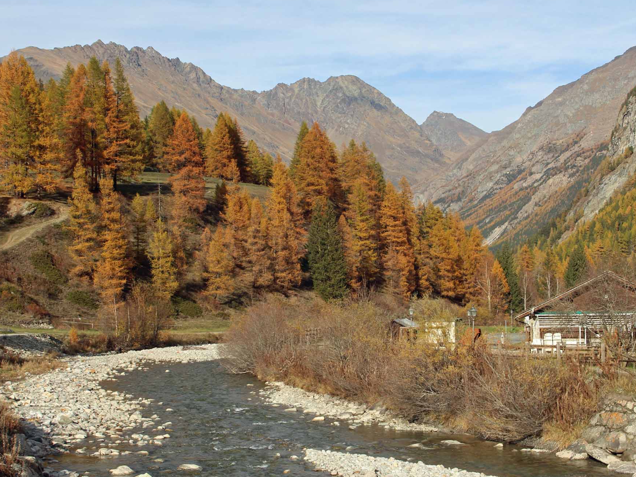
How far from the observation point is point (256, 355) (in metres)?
36.9

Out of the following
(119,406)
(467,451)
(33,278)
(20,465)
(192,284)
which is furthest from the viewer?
(192,284)

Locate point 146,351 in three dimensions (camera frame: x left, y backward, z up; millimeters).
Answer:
(14591, -48612, -9588)

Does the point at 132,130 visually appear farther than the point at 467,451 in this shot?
Yes

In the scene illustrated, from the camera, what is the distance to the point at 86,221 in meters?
60.4

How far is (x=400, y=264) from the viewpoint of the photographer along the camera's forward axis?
243ft

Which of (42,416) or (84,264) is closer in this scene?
(42,416)

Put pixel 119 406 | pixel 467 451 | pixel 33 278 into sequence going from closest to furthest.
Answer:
pixel 467 451, pixel 119 406, pixel 33 278

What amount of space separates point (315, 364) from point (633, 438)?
53.6ft

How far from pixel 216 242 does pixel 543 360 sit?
50426 millimetres

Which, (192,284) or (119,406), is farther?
(192,284)

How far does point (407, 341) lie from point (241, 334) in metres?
16.0

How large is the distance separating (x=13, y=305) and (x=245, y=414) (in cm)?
3603

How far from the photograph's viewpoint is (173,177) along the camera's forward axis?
7651 centimetres

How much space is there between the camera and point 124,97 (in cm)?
7367

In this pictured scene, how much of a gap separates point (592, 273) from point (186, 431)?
153 feet

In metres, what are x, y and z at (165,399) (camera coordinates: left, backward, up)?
(7.68, -28.71, -8.12)

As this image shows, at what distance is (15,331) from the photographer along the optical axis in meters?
45.5

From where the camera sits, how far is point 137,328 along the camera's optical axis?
50.7m

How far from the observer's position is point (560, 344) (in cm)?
2292

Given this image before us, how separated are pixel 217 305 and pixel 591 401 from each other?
169ft

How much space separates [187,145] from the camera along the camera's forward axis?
77654 mm

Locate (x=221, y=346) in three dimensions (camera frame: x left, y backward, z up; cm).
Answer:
(691, -4087, -775)
